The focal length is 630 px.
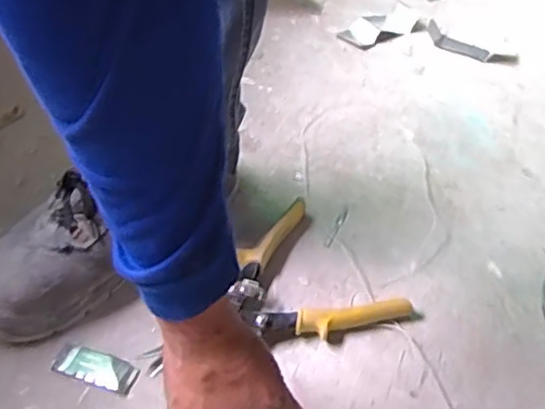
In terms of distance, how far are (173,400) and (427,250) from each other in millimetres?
321

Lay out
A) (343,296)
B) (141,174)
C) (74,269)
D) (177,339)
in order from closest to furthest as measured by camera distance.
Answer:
(141,174), (177,339), (74,269), (343,296)

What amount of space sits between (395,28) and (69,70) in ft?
2.367

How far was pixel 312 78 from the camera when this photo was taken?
848 millimetres

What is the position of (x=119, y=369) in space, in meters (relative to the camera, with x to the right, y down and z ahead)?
(-0.126, 0.136, 0.524)

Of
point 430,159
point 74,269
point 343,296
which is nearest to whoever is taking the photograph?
point 74,269

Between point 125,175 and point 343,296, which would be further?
point 343,296

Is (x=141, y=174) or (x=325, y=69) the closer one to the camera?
(x=141, y=174)

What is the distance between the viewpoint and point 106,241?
549 millimetres

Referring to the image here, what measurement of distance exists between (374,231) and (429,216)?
0.062 m

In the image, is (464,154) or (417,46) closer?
(464,154)

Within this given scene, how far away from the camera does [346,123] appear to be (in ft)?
2.515

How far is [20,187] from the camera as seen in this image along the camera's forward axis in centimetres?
65.9

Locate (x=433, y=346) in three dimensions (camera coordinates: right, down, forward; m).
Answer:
(0.141, 0.124, 0.558)

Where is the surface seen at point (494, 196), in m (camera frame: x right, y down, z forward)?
(0.237, -0.009, 0.679)

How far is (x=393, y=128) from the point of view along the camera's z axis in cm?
76.1

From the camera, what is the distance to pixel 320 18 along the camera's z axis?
93.2 centimetres

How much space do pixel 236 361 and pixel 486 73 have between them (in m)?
0.611

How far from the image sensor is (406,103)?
79.4 centimetres

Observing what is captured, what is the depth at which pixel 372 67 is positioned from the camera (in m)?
0.850

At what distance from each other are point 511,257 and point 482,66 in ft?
1.051

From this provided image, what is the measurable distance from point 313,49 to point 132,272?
0.625 meters

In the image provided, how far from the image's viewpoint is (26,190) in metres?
0.660
